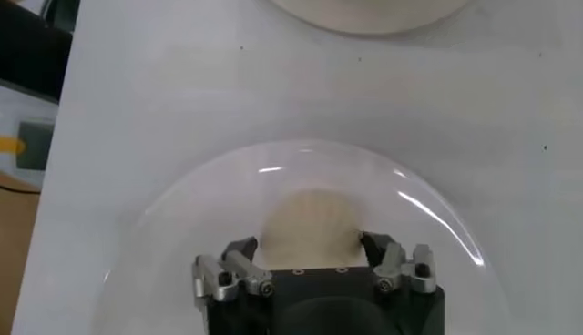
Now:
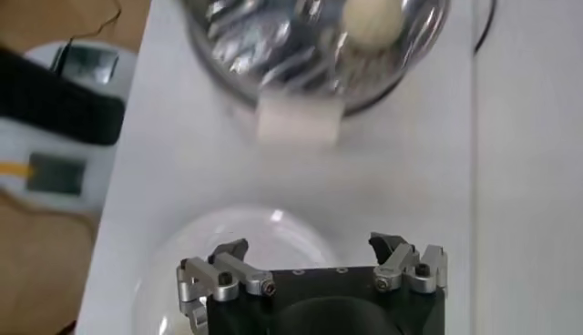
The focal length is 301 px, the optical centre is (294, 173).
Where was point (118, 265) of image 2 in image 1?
[79, 255]
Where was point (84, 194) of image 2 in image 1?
hidden
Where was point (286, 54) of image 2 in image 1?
out of view
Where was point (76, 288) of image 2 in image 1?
hidden
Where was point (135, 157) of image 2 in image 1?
[103, 68]
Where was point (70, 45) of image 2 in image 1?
out of view
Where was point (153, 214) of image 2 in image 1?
[137, 164]
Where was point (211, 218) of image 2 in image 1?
[238, 167]
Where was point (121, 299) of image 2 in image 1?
[85, 315]
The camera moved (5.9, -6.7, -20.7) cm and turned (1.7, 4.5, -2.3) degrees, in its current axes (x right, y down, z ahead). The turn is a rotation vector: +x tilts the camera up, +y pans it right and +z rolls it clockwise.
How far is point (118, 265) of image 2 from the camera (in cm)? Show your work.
Same point in image 1: (79, 255)
Lens distortion: small
With the camera's turn undone = (79, 255) rotated by (-1.7, -4.5, 2.3) degrees = (35, 260)
Disparity in x = 35 - 118 = -83 px
Pixels from centre = 35 - 294 = -259 px
Depth = (focal length × move right - pixels from centre × move ahead) / disparity = (301 × 5.9 - (-259) × (-20.7)) / (-83) = (1775.9 - 5361.3) / (-83) = -3585.4 / (-83) = 43.2 cm
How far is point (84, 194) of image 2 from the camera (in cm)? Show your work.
Same point in image 1: hidden, so can't triangulate
Estimated depth ≈ 88.9 cm
